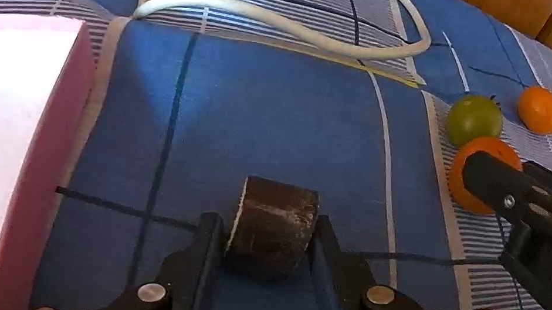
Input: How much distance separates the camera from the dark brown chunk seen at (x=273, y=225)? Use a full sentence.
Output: The distance from the camera to the dark brown chunk seen at (x=273, y=225) is 0.104 m.
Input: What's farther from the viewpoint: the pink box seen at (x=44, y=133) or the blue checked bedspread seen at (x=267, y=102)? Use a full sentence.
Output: As for the pink box seen at (x=44, y=133) and the blue checked bedspread seen at (x=267, y=102), the farther away is the blue checked bedspread.
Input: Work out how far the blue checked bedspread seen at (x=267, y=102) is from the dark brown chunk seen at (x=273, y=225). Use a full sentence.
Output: The estimated distance from the dark brown chunk seen at (x=273, y=225) to the blue checked bedspread seen at (x=267, y=102) is 0.069 m.
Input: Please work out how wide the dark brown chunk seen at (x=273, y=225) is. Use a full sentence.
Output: To fit around the dark brown chunk seen at (x=273, y=225), the fingers should spread 0.024 m.
